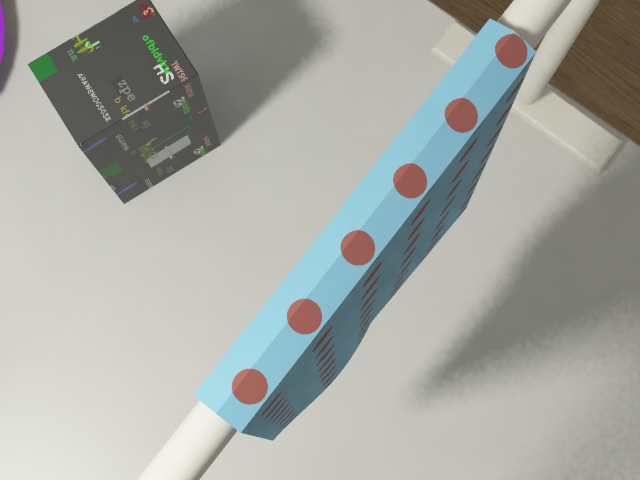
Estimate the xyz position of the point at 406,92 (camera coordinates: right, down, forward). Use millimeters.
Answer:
(67, -115, 880)

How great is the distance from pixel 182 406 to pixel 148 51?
10.75 inches

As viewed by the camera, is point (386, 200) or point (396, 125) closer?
point (386, 200)

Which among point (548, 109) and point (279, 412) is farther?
point (548, 109)

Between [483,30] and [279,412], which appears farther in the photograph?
[279,412]

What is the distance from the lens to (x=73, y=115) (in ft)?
2.299

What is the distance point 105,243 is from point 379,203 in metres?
0.468

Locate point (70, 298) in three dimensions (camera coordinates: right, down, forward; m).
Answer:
(-0.188, 0.044, 0.850)

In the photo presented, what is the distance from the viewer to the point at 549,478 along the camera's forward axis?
826 millimetres

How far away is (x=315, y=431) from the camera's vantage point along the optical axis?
2.730ft

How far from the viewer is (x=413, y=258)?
596mm

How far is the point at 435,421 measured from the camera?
0.834 meters

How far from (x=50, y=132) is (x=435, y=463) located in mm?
386

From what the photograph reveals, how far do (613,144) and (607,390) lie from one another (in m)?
0.186

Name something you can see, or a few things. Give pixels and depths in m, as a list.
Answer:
- box (129, 99): 0.703 m

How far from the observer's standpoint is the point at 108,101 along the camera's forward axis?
70.2 cm

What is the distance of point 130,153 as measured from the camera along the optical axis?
0.766 metres

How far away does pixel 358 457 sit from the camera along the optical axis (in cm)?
82.9
